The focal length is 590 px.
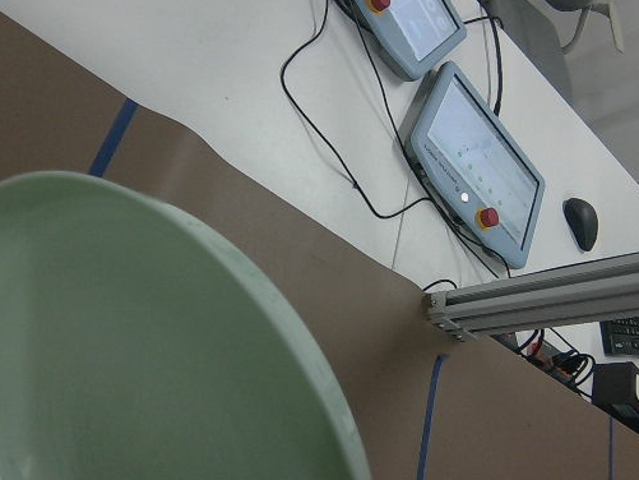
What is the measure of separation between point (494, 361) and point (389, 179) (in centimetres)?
28.0

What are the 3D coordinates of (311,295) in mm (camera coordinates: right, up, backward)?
(-7, -50, -541)

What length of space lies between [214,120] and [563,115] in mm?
884

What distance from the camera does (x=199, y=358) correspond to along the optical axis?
8.22 inches

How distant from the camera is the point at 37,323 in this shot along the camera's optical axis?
229 millimetres

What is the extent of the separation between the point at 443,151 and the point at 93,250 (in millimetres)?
719

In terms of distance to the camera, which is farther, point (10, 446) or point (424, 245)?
point (424, 245)

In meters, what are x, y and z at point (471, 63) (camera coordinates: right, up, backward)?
(0.269, 0.313, -1.036)

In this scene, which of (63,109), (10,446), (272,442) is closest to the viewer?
(272,442)

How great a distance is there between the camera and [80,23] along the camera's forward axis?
1.863ft

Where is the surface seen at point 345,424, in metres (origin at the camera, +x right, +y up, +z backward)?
(0.007, -0.053, -0.173)

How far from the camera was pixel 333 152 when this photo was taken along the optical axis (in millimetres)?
759

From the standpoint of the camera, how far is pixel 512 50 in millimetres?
1159

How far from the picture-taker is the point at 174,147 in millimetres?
478

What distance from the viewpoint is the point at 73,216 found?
0.697ft

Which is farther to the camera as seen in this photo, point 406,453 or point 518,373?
point 518,373

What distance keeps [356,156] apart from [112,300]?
598 millimetres

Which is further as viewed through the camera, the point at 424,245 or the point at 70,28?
the point at 424,245

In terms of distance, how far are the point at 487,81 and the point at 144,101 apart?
683 mm

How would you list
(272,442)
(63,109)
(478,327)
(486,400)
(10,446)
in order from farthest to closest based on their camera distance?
(486,400) > (478,327) > (63,109) > (10,446) > (272,442)

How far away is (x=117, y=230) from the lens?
0.683 feet

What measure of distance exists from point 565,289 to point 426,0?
58.9cm

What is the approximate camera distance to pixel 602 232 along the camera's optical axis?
124.2 centimetres
